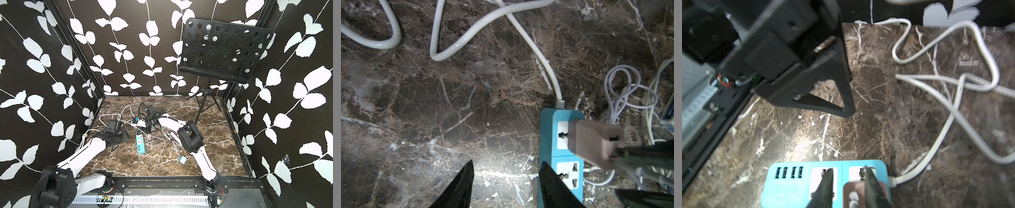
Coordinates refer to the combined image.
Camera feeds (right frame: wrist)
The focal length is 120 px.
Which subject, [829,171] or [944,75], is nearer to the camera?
[829,171]

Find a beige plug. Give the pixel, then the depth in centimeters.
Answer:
(855, 187), 10.3 centimeters

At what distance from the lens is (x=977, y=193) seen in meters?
0.152

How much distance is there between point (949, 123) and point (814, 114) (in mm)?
235

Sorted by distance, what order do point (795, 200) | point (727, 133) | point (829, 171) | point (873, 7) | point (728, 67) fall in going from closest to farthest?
1. point (728, 67)
2. point (829, 171)
3. point (795, 200)
4. point (727, 133)
5. point (873, 7)

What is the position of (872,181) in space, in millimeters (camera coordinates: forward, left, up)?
(77, -17, -46)

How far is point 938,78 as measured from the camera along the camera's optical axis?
23.5cm

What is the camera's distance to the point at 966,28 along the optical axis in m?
0.307

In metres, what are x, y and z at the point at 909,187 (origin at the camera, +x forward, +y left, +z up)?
(0.162, -0.086, -0.104)

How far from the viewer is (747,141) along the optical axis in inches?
8.42

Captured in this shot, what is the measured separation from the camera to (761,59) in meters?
0.061

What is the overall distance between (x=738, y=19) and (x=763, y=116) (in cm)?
21.1

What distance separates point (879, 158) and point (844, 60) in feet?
0.518

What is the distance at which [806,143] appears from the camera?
203 millimetres

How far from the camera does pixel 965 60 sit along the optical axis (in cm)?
25.7

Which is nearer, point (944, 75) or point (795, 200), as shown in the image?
point (795, 200)

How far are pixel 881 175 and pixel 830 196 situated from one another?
8.9cm

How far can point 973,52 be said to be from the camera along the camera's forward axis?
10.48 inches
